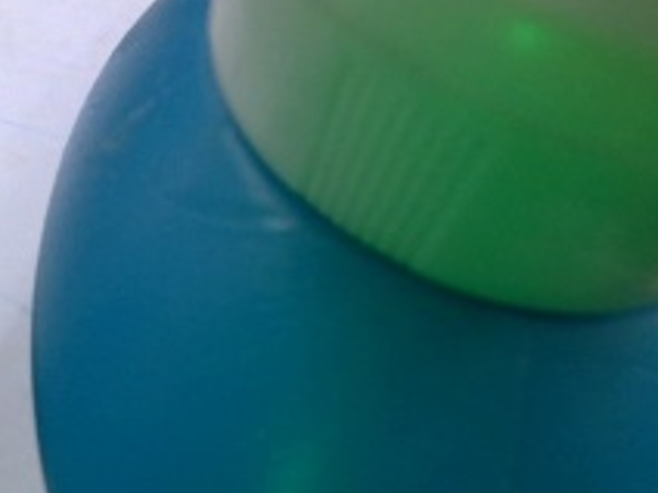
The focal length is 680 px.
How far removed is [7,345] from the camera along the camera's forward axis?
0.20 metres

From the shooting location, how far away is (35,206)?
232mm

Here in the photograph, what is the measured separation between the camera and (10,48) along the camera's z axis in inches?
10.76

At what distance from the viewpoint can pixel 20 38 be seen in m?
0.28

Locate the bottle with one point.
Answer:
[383, 404]

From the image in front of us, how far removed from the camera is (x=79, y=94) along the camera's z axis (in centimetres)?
26.7

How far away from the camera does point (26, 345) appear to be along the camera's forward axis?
201 millimetres
